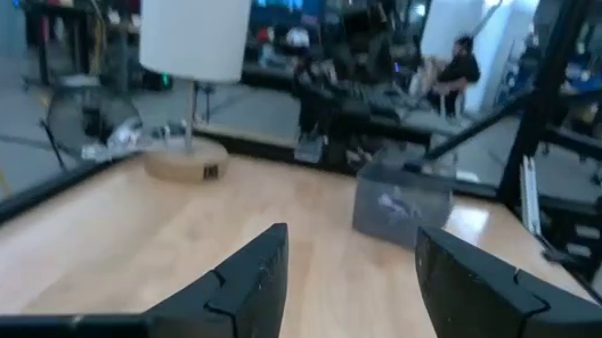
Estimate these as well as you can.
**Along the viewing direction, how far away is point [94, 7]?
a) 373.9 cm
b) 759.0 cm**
a) 373.9 cm

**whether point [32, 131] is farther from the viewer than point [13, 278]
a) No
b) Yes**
b) Yes

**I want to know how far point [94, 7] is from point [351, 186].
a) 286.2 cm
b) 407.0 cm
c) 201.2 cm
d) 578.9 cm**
b) 407.0 cm

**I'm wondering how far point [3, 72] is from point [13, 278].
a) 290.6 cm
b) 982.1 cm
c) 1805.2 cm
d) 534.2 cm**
d) 534.2 cm

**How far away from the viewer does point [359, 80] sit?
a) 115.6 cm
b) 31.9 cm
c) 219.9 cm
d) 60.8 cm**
d) 60.8 cm

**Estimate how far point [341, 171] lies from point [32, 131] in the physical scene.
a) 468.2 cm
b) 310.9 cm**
b) 310.9 cm

